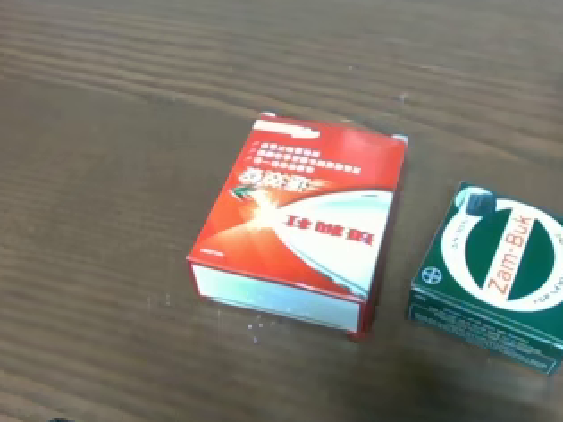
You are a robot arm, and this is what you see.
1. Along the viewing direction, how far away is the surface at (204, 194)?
In camera coordinates, the surface at (204, 194) has a depth of 28.6 cm.
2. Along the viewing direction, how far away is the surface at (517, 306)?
In camera coordinates, the surface at (517, 306) has a depth of 20.7 cm.
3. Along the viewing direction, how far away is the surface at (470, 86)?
In camera coordinates, the surface at (470, 86) has a depth of 33.2 cm.
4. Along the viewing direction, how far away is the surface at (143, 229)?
In camera coordinates, the surface at (143, 229) has a depth of 27.4 cm.
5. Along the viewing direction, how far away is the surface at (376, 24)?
In camera coordinates, the surface at (376, 24) has a depth of 37.6 cm.
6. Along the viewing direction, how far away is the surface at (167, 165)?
In camera coordinates, the surface at (167, 165) has a depth of 30.0 cm.
